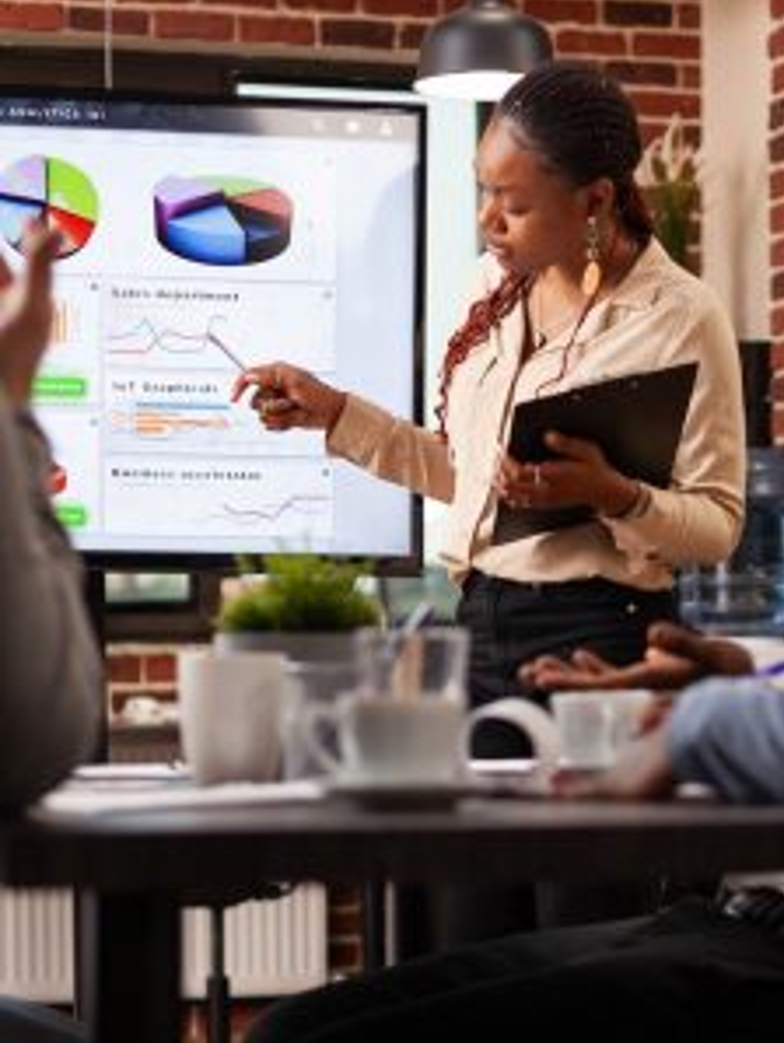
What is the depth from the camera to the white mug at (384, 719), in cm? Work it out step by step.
Opposite edges: (299, 721), (469, 721)
Actual size parallel to the image plane ≈ 9.3 cm
Size in the image = 469 - 299 = 170 px
Focal length ≈ 3100 px
Depth = focal length * actual size / size in the image = 3100 * 9.3 / 170 = 169.6 cm
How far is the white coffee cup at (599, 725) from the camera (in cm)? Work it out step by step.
Opposite edges: (549, 706), (650, 706)
Actual size parallel to the image plane ≈ 6.4 cm
Size in the image = 650 - 549 = 101 px
Depth = focal length * actual size / size in the image = 3100 * 6.4 / 101 = 196.4 cm
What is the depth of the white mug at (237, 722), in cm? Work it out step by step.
Opposite edges: (223, 641), (223, 784)
Actual size parallel to the image plane ≈ 9.1 cm
Size in the image = 784 - 641 = 143 px
Depth = focal length * actual size / size in the image = 3100 * 9.1 / 143 = 197.3 cm
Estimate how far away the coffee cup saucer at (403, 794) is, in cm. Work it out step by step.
Opposite edges: (325, 794), (464, 793)
Actual size parallel to the image plane ≈ 7.4 cm
Size in the image = sqrt((464 - 325)^2 + (794 - 793)^2) = 139 px
Depth = focal length * actual size / size in the image = 3100 * 7.4 / 139 = 165.0 cm
